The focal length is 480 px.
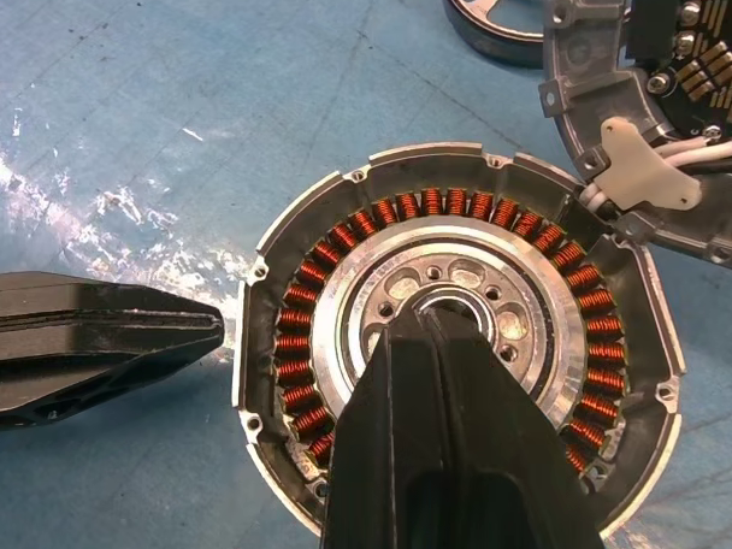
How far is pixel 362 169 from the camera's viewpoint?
0.123 meters

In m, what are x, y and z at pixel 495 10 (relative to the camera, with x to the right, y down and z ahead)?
(0.051, -0.103, 0.186)

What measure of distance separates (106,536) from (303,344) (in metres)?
0.077

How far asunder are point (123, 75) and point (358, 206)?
13.6 cm

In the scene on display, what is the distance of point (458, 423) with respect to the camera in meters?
0.063

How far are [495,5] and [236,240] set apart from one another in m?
0.124

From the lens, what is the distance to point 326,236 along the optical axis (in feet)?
0.406

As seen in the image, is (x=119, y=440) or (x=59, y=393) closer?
(x=59, y=393)

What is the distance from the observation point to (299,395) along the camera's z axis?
0.108 m

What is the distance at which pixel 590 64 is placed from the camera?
0.344 feet

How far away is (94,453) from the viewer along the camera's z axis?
0.444 ft

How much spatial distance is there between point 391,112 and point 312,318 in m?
0.099

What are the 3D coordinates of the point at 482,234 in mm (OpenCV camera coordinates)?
(29, -10, 118)

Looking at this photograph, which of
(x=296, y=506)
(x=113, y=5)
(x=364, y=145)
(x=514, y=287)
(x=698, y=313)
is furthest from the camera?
(x=113, y=5)

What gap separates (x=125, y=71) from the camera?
0.195m

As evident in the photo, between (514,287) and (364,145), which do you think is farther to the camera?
(364,145)

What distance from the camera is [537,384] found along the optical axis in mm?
104

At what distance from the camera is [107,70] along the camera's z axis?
0.646 feet

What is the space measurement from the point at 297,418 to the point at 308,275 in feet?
0.110

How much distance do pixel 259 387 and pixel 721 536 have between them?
0.375 ft

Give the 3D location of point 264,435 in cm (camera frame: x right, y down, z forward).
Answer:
(-2.1, 3.4, 10.1)

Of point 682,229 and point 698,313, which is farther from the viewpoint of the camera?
point 698,313

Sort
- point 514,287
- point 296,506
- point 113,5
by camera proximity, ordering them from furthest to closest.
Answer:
point 113,5 → point 514,287 → point 296,506
